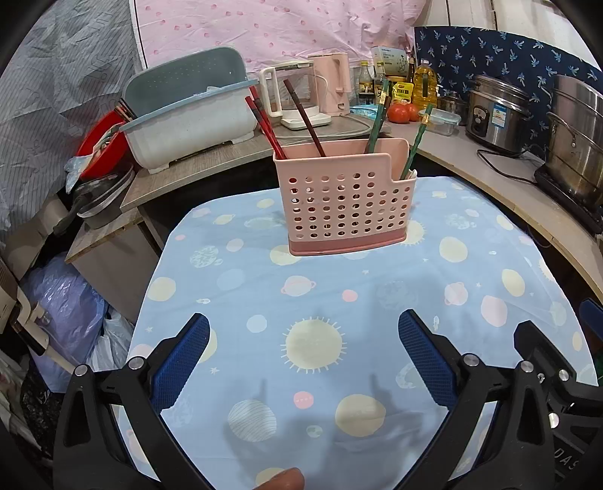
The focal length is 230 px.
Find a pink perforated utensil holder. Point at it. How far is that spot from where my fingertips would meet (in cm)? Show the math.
Where the fingertips would meet: pixel (301, 305), depth: about 13.1 cm
Pink perforated utensil holder: pixel (344, 201), depth: about 28.4 cm
Forward = object depth - fingertip depth = 28.4 - 13.1 = 15.3 cm
Right of the fingertips: about 5.3 cm
Down from the fingertips: about -8.9 cm
Total distance = sqrt(forward^2 + right^2 + down^2) = sqrt(15.3^2 + 5.3^2 + (-8.9)^2) = 18.5 cm
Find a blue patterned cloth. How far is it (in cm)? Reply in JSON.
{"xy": [304, 376], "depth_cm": 20.9}
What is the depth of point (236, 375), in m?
0.214
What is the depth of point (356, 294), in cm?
27.9
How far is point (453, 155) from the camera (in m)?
0.509
